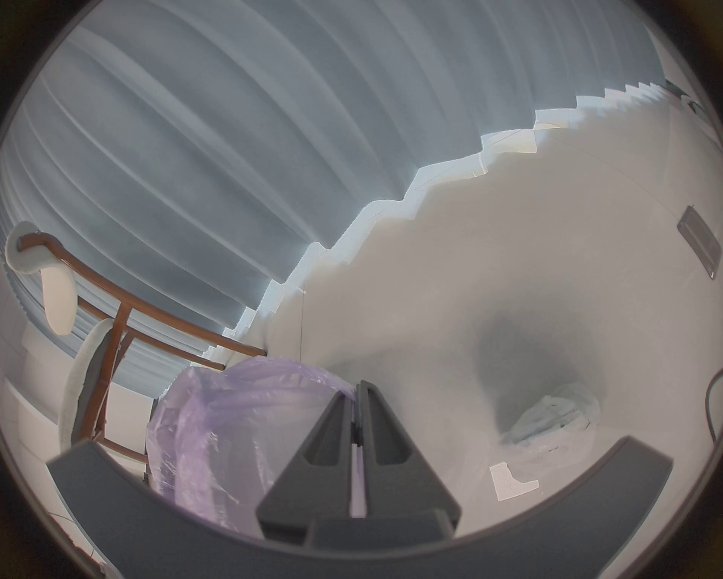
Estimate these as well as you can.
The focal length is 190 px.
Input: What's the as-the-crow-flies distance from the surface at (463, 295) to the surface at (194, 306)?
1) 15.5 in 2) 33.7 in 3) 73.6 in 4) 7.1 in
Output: 2
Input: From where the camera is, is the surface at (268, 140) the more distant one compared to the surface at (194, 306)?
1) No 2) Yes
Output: 1
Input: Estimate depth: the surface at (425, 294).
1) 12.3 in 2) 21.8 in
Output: 1
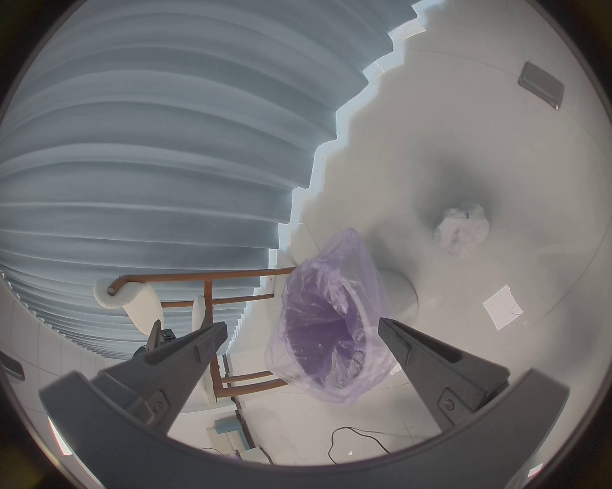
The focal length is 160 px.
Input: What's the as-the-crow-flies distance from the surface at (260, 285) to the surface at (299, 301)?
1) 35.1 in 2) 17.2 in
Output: 1
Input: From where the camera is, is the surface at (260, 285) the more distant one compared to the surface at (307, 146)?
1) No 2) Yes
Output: 2
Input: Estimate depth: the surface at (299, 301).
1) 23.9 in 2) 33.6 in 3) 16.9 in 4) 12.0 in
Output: 4
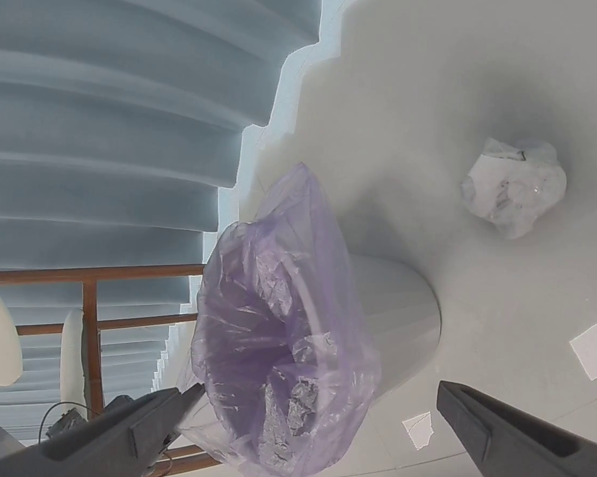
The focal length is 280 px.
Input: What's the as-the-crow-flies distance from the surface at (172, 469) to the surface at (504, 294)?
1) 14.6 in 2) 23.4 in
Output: 2
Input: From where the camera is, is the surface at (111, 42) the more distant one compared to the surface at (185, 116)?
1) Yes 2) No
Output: 2
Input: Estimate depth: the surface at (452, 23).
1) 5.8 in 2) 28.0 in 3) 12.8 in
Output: 3
